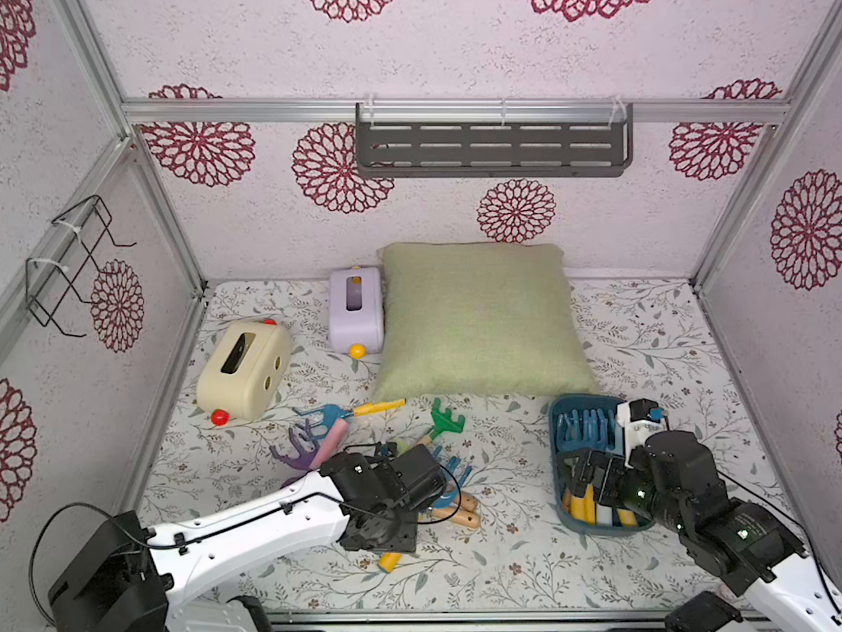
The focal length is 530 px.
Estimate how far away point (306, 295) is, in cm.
122.4
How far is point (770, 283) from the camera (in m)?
1.032
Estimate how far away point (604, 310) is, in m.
1.189
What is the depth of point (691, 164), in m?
1.070
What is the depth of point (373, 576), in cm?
83.2
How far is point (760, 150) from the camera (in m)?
1.024
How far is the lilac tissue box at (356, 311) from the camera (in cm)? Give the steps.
Physical span ≈ 10.8 cm
Opposite edges: (329, 311), (383, 311)
Apparent span = 383 - 329 = 54 px
Depth = focal length × physical span / apparent span = 530 × 10.8 / 54 = 106.0 cm
